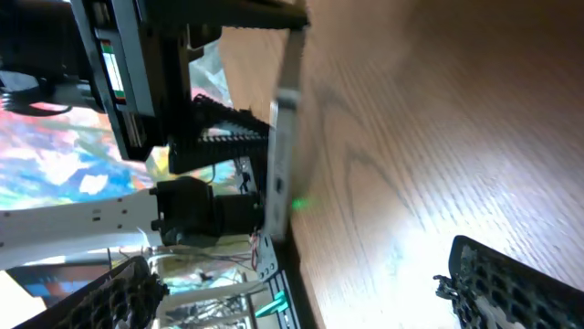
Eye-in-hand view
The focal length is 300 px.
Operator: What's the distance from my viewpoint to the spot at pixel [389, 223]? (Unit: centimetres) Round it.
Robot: 28
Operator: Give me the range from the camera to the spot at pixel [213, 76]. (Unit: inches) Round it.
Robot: 36
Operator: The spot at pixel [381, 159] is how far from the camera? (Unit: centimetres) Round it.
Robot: 29
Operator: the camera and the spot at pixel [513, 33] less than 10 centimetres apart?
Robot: No.
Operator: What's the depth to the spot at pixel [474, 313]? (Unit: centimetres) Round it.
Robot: 8
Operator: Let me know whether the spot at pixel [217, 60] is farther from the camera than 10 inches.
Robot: Yes.
